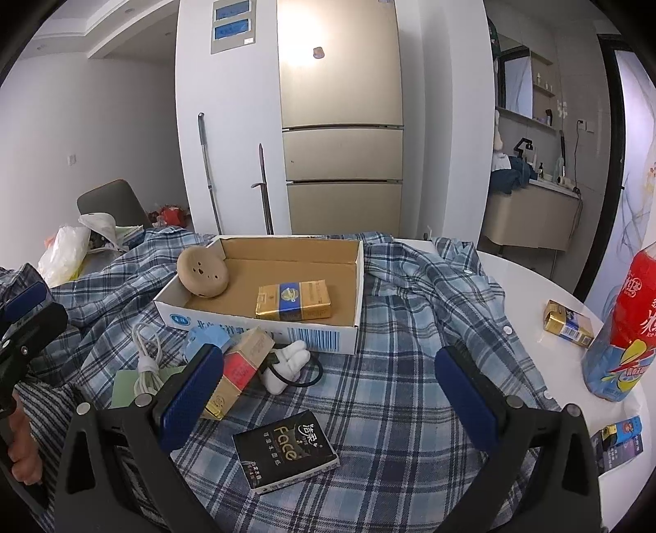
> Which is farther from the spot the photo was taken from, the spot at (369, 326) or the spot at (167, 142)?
spot at (167, 142)
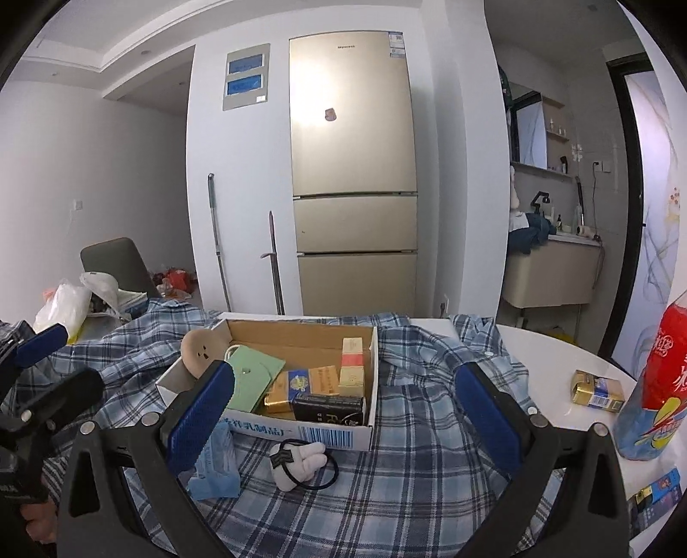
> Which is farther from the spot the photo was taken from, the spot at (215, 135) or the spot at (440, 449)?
spot at (215, 135)
